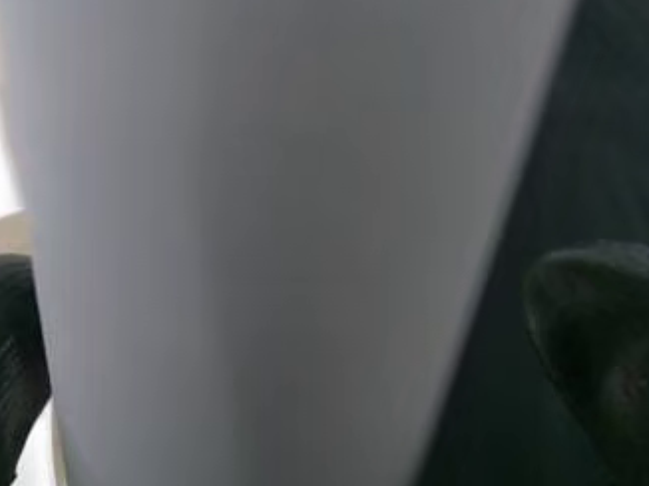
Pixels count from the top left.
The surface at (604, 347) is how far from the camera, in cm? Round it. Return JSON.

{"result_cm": 9}

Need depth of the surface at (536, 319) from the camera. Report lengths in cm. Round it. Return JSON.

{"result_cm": 11}

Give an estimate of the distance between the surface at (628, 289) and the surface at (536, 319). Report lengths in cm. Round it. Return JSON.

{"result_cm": 2}

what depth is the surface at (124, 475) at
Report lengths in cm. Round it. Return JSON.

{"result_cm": 7}

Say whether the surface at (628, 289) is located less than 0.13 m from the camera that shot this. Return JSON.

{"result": true}

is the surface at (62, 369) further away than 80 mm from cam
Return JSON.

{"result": false}

